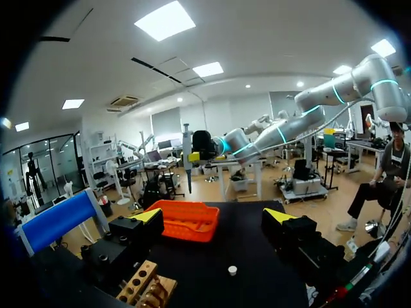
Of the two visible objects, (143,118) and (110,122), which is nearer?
(110,122)

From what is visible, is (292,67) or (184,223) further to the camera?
(292,67)

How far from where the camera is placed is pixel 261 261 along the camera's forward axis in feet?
0.89

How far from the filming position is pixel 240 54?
6.807ft

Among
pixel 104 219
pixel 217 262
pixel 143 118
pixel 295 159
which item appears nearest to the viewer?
pixel 104 219

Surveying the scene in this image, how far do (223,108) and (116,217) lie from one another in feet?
15.71

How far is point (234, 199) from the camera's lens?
6.898 feet

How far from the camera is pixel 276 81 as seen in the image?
331.9 cm

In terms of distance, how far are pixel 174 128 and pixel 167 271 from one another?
229.91 inches

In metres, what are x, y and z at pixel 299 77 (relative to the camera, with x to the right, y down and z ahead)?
(2.549, -2.182, 2.704)

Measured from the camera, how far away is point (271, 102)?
4465 mm

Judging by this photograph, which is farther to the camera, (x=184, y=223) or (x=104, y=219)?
(x=184, y=223)

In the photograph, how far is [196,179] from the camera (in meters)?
3.48

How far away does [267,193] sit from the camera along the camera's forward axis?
2.13m

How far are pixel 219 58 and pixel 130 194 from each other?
3.56 m

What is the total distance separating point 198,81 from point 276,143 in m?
3.46

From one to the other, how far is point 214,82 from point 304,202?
3466 mm

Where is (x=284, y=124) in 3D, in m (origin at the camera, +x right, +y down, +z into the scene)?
(0.337, -0.131, 0.512)

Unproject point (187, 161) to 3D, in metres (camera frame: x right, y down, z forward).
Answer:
(-0.056, 0.021, 0.421)

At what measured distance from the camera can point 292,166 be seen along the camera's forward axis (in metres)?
3.23

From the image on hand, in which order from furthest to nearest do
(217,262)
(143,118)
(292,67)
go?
(143,118) → (292,67) → (217,262)

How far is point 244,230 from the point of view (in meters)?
0.43

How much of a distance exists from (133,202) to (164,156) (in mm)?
3345
